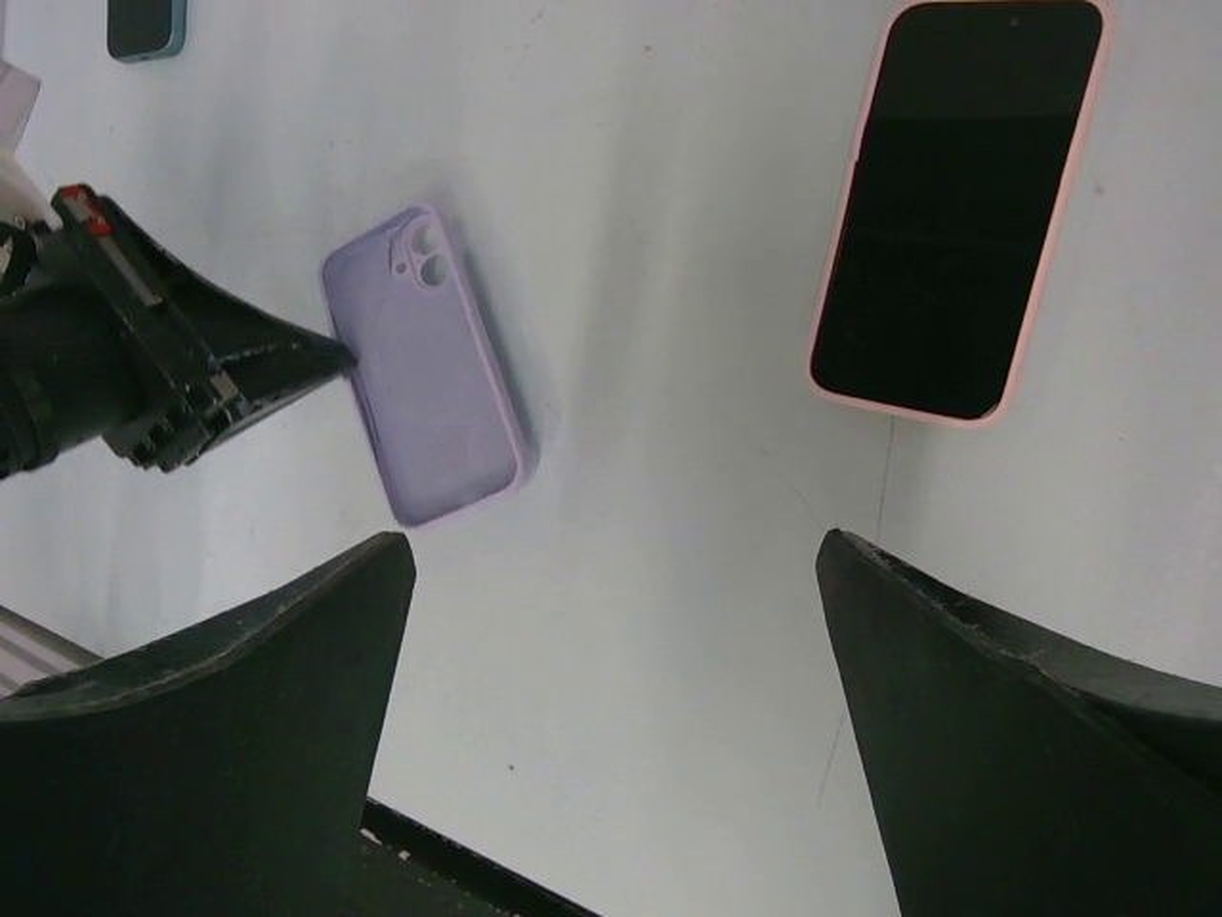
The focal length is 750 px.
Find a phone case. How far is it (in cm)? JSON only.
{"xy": [443, 428], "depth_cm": 37.8}
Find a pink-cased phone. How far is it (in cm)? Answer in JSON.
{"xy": [1051, 243], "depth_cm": 25.3}
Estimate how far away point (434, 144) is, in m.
0.384
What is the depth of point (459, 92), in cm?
37.6
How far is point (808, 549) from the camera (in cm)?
30.5
